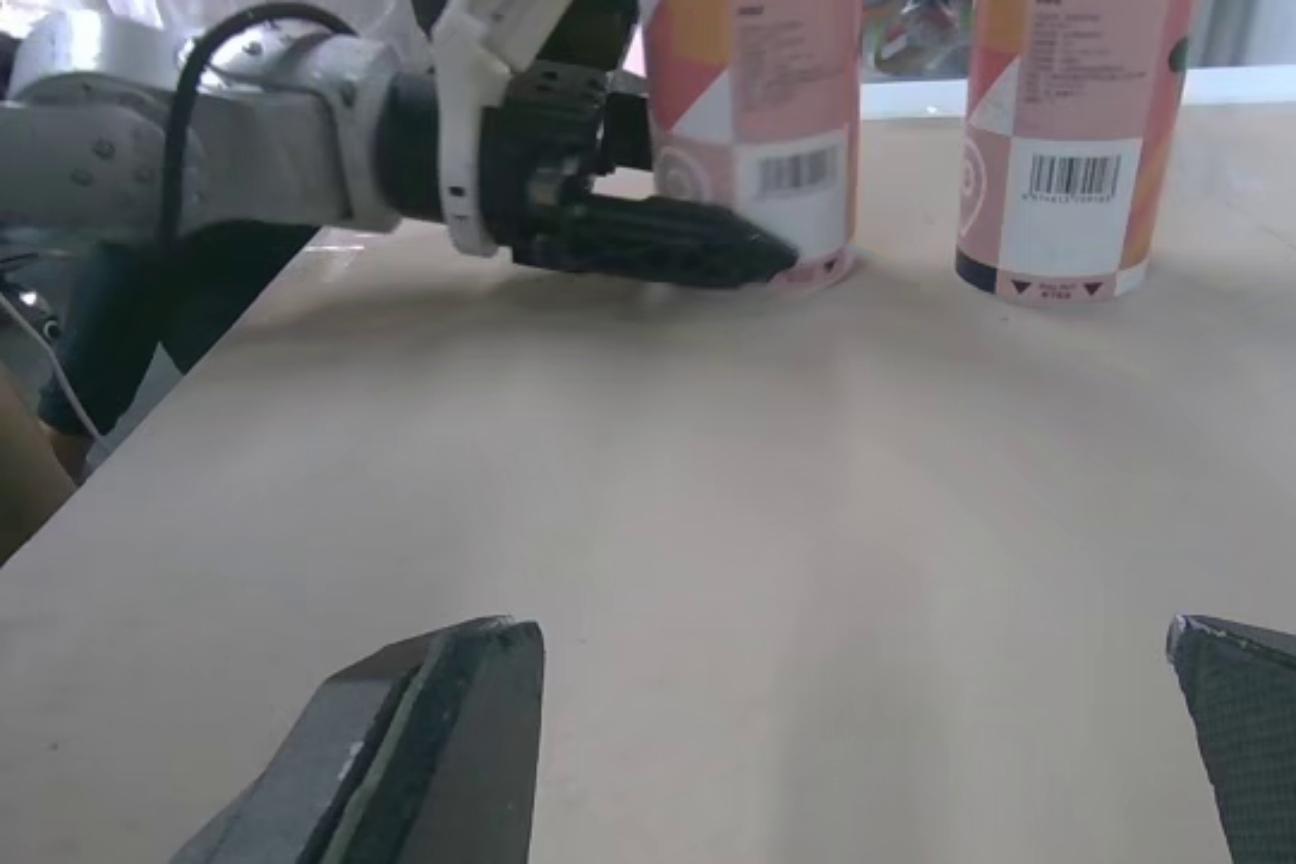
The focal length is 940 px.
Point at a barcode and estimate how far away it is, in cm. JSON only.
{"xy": [1079, 178], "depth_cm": 28.6}
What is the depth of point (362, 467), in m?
0.25
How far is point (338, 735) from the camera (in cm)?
6.8
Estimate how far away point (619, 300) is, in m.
0.33
